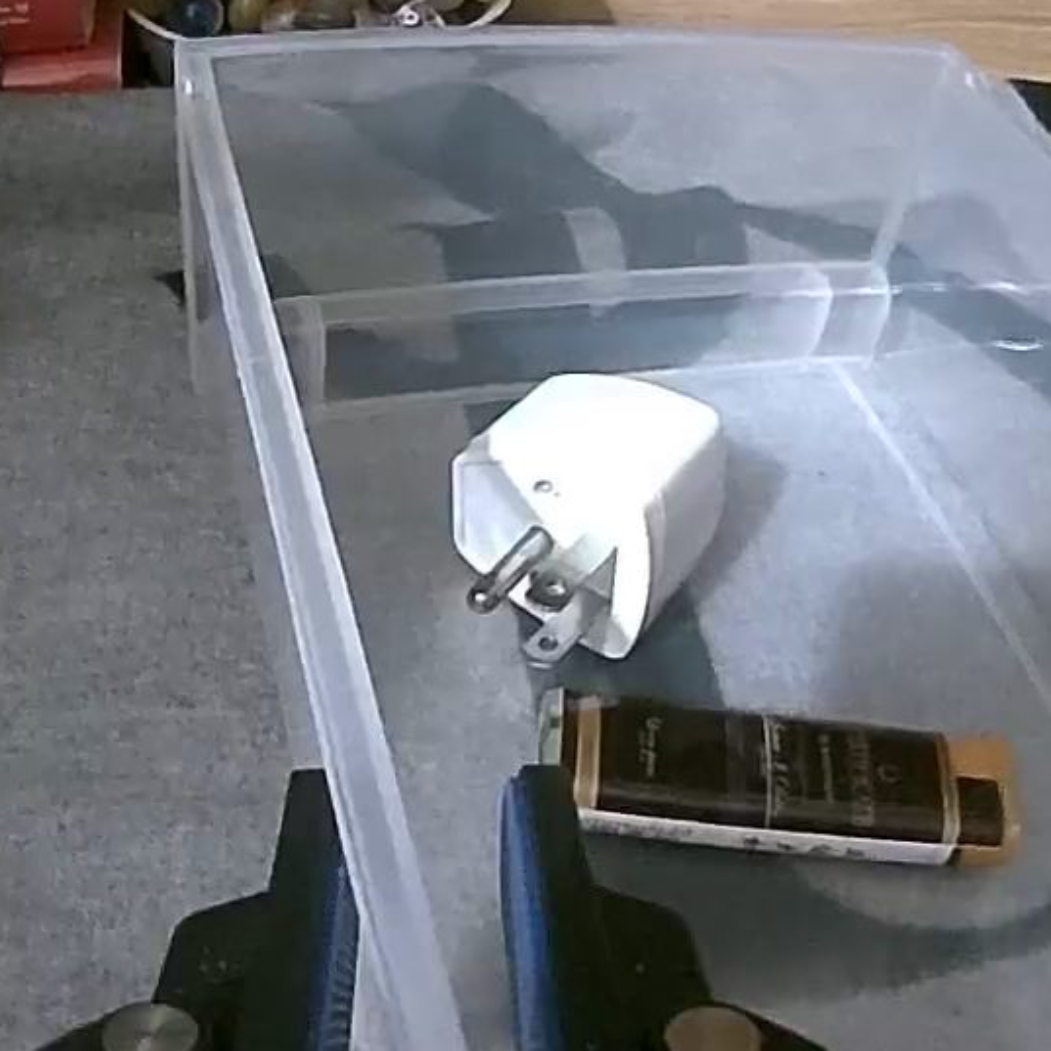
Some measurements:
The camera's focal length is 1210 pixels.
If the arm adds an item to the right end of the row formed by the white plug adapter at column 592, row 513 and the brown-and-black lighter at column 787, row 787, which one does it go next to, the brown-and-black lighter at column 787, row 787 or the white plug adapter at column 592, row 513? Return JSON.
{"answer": "the brown-and-black lighter"}
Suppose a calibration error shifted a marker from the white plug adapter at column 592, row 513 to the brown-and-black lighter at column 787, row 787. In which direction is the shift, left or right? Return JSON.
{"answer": "right"}
